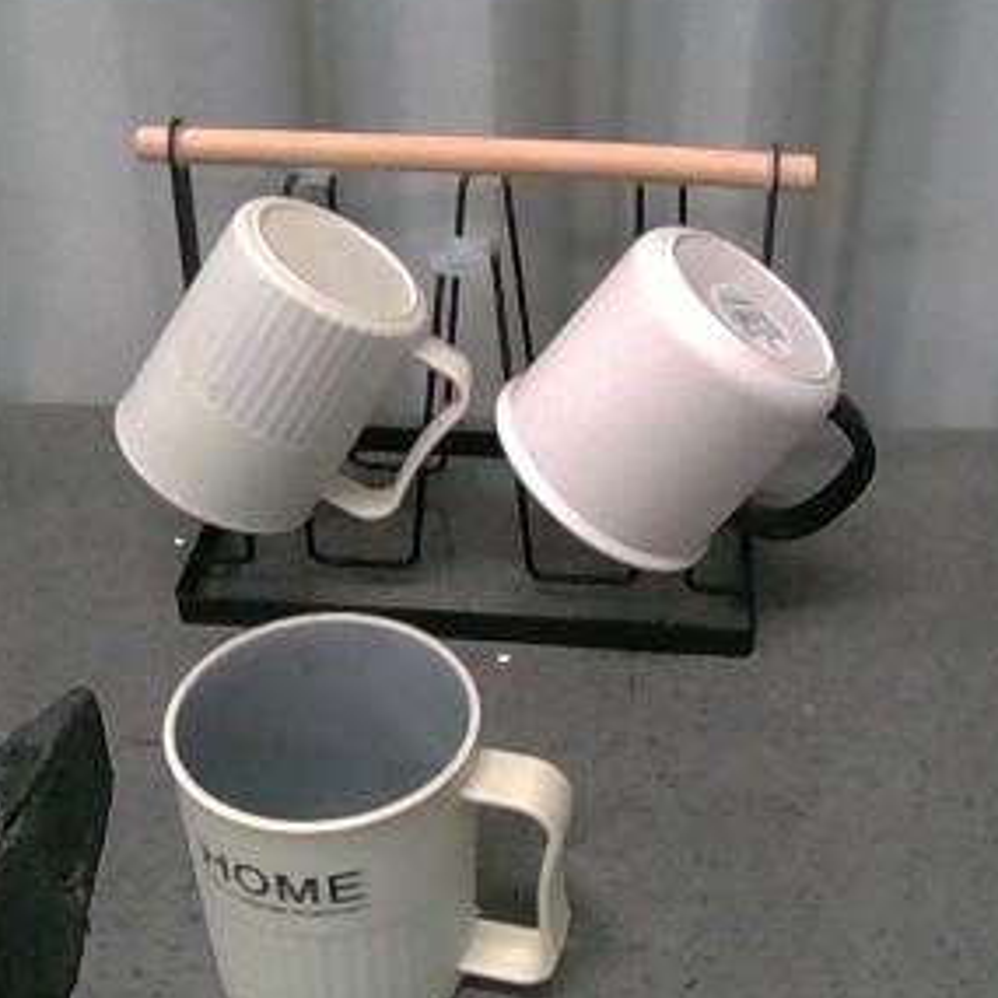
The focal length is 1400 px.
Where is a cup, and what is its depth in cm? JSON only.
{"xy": [334, 772], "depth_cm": 43.6}
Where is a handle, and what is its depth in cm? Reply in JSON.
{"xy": [520, 782], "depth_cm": 36.6}
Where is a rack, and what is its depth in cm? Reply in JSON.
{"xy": [442, 569], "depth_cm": 58.1}
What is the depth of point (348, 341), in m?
0.465
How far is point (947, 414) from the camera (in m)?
0.709
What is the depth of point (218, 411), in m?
0.477
